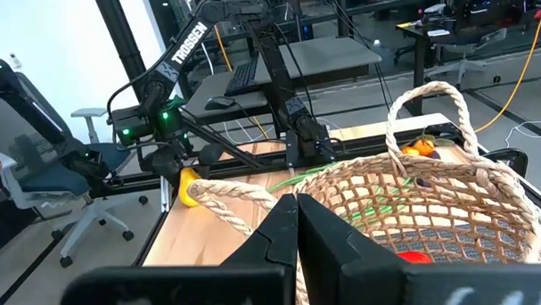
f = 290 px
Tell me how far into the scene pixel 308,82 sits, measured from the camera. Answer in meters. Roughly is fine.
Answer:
1.03 m or so.
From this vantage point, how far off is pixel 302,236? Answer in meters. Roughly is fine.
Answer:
It's 0.09 m away.
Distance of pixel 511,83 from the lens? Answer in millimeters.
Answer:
Somewhere near 2723 mm.
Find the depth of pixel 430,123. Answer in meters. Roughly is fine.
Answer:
Maybe 0.79 m.
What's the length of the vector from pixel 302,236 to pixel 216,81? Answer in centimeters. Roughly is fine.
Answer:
Approximately 137 cm.
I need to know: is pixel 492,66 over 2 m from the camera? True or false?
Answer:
true
